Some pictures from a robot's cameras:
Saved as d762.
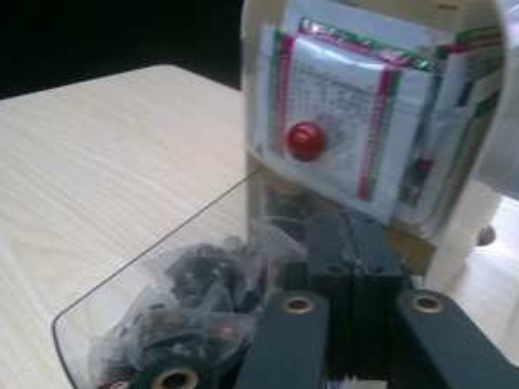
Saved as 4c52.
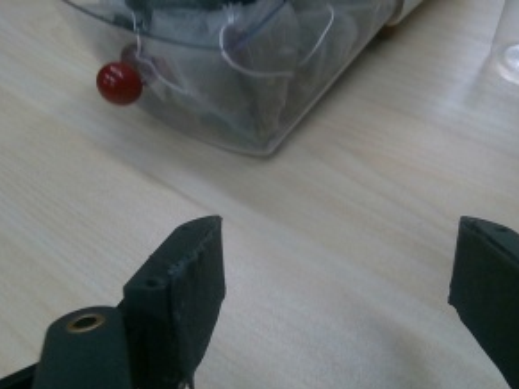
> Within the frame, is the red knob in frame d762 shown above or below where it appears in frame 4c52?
Below.
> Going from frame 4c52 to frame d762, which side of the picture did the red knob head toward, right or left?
Right.
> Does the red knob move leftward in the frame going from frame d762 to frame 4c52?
Yes.
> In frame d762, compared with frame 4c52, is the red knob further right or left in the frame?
Right.
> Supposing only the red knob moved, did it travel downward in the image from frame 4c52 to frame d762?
Yes.
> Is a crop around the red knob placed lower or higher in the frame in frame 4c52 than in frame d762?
Higher.
